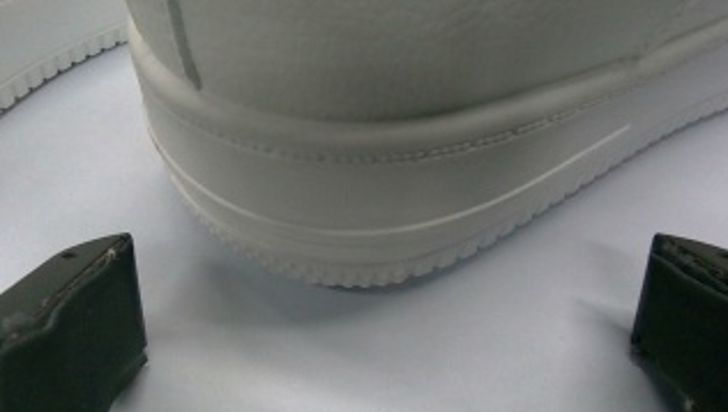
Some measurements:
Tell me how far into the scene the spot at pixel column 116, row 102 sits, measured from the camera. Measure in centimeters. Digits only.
16.9
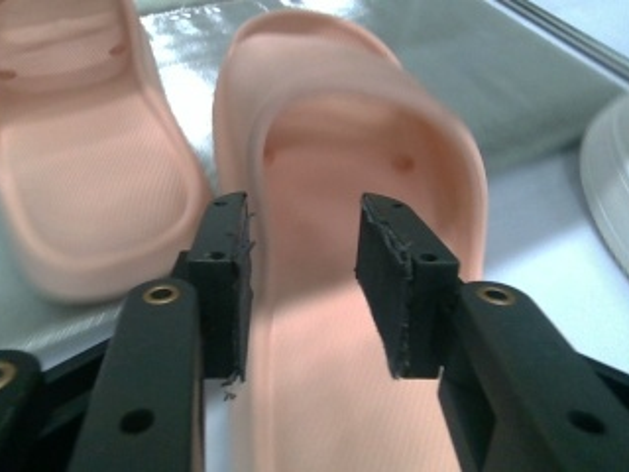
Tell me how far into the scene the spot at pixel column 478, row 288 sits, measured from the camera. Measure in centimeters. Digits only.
8.1
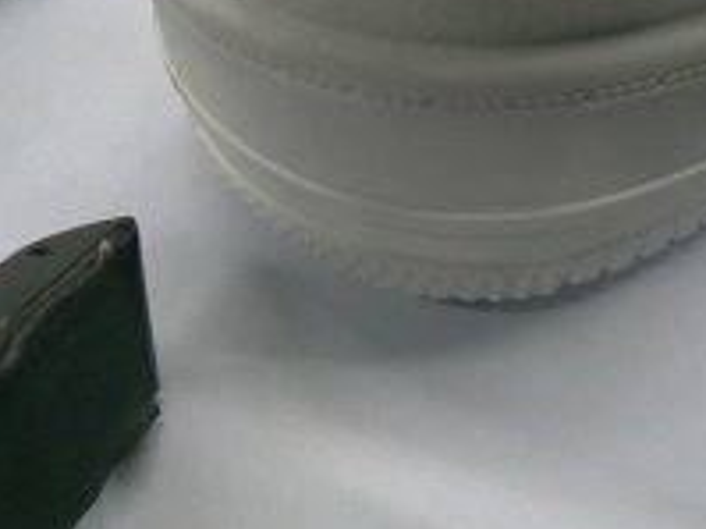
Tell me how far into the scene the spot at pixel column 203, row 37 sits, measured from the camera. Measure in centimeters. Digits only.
8.1
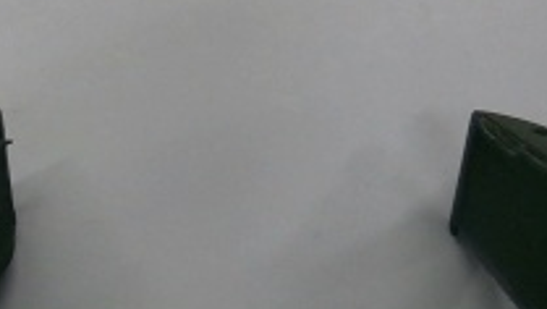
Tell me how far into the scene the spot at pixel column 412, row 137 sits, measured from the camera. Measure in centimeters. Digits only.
11.8
